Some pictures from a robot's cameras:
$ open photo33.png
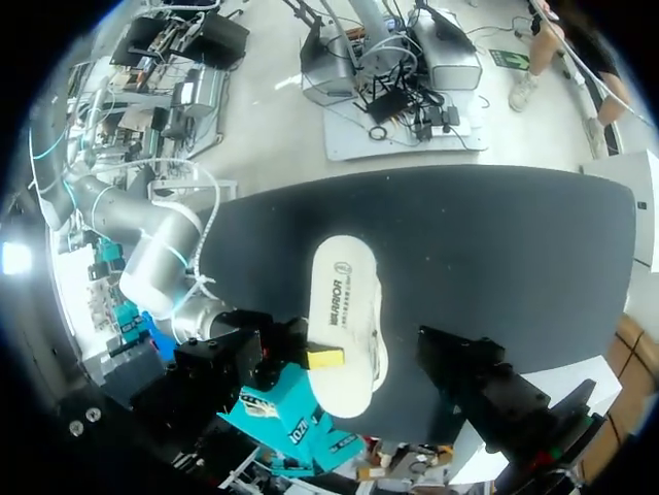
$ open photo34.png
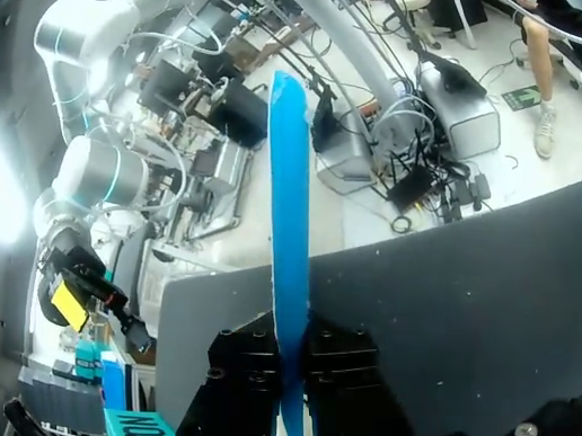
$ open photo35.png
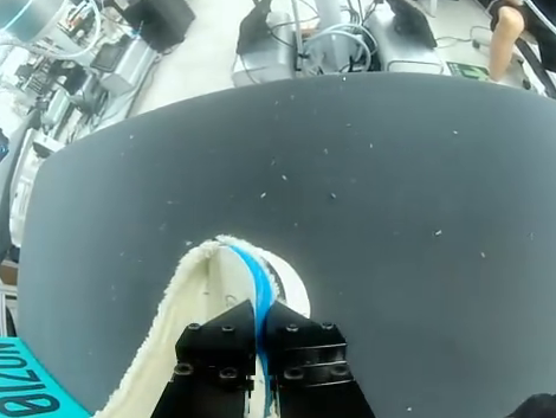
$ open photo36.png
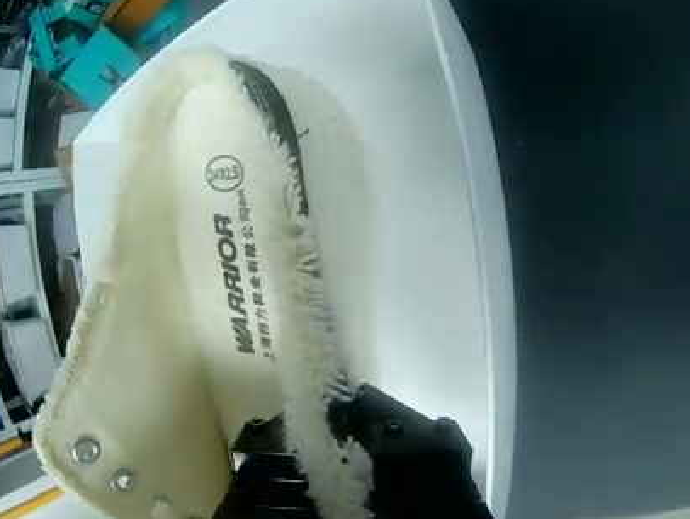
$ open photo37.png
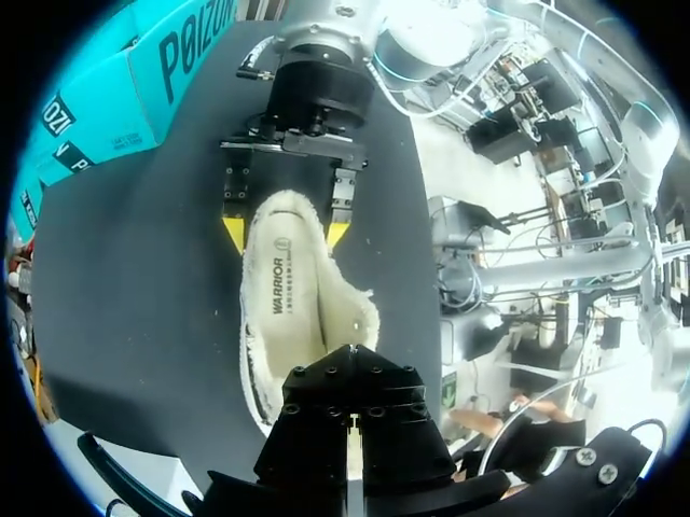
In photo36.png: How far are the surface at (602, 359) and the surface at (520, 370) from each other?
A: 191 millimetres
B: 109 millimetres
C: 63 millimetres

C

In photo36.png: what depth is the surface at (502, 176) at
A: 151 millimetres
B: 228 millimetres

B

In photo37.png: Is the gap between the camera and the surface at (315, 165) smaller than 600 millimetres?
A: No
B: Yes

B

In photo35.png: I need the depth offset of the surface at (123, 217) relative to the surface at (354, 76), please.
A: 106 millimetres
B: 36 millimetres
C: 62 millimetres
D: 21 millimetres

B

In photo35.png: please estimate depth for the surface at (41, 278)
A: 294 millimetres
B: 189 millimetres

A

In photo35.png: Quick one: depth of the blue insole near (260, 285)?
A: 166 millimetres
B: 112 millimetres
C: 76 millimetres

B

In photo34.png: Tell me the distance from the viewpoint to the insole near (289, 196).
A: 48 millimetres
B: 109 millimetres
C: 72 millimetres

C

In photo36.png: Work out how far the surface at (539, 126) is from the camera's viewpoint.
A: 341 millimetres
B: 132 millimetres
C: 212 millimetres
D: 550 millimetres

C

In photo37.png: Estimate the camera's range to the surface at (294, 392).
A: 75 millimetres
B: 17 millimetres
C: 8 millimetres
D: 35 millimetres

A

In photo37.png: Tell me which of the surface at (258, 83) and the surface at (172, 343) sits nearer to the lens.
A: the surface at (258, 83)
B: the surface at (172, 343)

B

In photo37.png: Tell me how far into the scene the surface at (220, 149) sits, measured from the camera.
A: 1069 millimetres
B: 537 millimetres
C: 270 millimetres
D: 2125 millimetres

C

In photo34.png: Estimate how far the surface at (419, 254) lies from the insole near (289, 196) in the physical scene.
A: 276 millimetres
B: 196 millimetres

B

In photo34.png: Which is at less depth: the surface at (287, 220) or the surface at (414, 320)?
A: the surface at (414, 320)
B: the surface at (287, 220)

B

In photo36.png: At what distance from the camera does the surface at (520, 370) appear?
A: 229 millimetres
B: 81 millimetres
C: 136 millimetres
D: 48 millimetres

A

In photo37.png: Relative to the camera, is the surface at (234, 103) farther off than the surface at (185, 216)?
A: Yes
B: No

A

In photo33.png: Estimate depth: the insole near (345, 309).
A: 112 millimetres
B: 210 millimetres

B

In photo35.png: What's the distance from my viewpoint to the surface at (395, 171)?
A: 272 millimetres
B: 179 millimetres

B

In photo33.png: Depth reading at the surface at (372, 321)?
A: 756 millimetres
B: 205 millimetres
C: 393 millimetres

B

